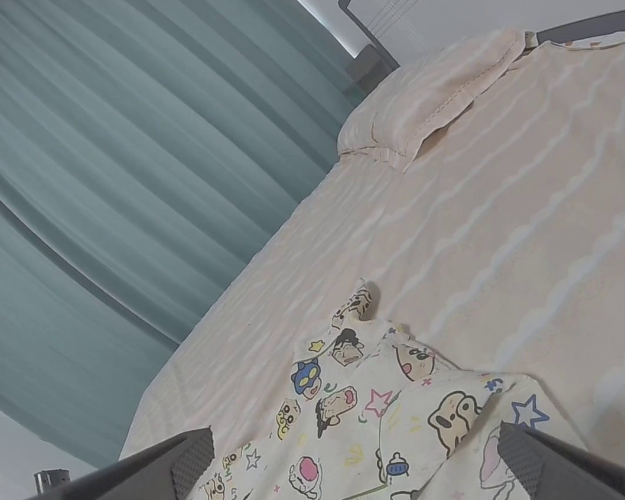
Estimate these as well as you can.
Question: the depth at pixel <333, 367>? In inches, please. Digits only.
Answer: 12.7

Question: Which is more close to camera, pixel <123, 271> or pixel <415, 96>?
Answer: pixel <415, 96>

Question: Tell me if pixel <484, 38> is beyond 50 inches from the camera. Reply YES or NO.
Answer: NO.

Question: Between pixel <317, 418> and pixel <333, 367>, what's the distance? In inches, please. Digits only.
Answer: 2.3

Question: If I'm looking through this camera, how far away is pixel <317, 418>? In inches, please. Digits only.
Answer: 11.4

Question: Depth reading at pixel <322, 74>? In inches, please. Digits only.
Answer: 54.9

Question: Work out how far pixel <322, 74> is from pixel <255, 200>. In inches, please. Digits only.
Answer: 27.5

